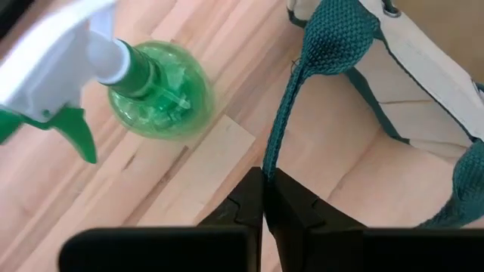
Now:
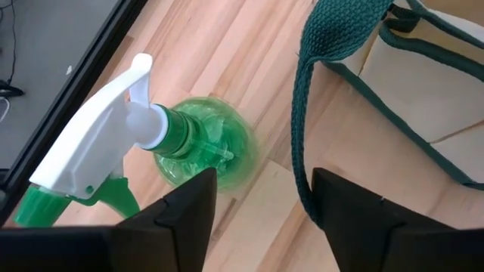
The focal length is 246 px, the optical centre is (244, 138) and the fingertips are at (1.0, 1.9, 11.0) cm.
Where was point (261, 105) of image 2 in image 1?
[222, 61]
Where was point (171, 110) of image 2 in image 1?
[134, 49]
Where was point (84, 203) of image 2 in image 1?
[38, 127]
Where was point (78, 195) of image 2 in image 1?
[34, 117]
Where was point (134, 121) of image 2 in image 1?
[95, 52]
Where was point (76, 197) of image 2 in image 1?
[31, 119]
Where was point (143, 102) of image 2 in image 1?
[105, 34]
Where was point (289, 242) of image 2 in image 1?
[231, 189]
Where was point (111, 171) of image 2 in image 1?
[68, 100]
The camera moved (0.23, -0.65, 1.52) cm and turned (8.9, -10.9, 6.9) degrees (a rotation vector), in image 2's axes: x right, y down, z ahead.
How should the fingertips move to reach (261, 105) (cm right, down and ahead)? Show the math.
In image 1: (222, 61)
Lens distortion: small
Without the rotation = (222, 61) rotated by (-8.9, 10.9, -6.9) degrees = (262, 102)
Disparity in y = 102 − 105 = -3 px, too small to triangulate
Estimated depth ≈ 25.4 cm
Right of the camera = (x − centre x) × depth ÷ focal length = (261 − 244) × 25.4 ÷ 246 = 1.8 cm
Down from the camera = (y − centre y) × depth ÷ focal length = (105 − 138) × 25.4 ÷ 246 = -3.4 cm
Offset = (right, down, depth) − fingertips = (1.8, -3.4, 25.4) − (1.0, 1.9, 11.0) = (0.8, -5.3, 14.4) cm
Between the fingers? no
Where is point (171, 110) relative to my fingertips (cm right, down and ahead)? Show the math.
In image 1: (134, 49)
Lens distortion: small, but there's too little parallax to triangulate reliably
Estimated depth ≈ 15.4 cm
Right of the camera = (x − centre x) × depth ÷ focal length = (171 − 244) × 15.4 ÷ 246 = -4.6 cm
Down from the camera = (y − centre y) × depth ÷ focal length = (110 − 138) × 15.4 ÷ 246 = -1.8 cm
Offset = (right, down, depth) − fingertips = (-4.6, -1.8, 15.4) − (1.0, 1.9, 11.0) = (-5.6, -3.7, 4.4) cm
Between the fingers? no
